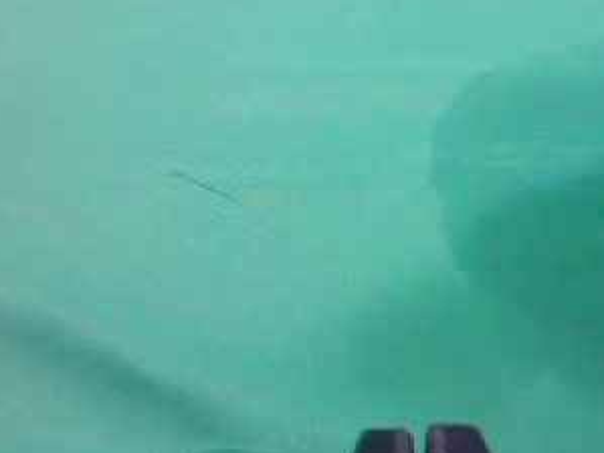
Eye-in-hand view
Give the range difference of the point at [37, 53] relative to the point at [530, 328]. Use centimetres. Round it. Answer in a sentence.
Along the optical axis, the point at [37, 53] is offset behind the point at [530, 328] by 16 cm.
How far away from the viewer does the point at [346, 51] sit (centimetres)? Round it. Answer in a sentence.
Relative to the camera, the point at [346, 51] sits at a depth of 45 cm.
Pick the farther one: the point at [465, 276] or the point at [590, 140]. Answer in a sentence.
Measured from the camera, the farther of the point at [465, 276] and the point at [590, 140] is the point at [590, 140].
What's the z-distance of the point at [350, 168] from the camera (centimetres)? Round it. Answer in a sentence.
The depth of the point at [350, 168] is 38 cm.
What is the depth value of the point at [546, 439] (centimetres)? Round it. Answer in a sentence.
From the look of it, the point at [546, 439] is 27 cm from the camera.
